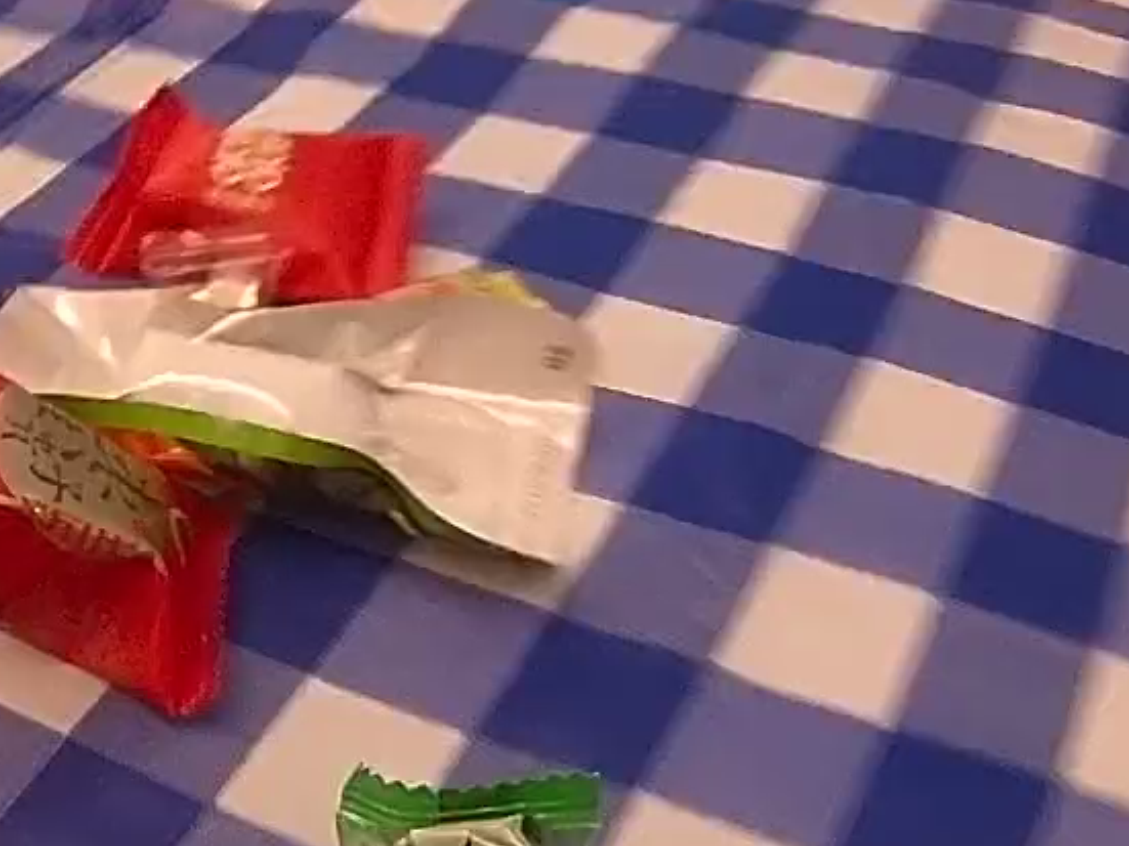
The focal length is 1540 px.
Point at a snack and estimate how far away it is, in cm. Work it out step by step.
Location: (189, 197)
Opposite edges: (114, 177), (410, 232)
Size in pixels = √((410 − 114)² + (232 − 177)²) = 301 px
Actual size ≈ 6.0 cm
Distance = focal length × actual size ÷ size in pixels = 1540 × 6.0 ÷ 301 = 30.7 cm
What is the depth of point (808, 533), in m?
0.247
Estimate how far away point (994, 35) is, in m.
0.365
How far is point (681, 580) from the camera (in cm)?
24.2
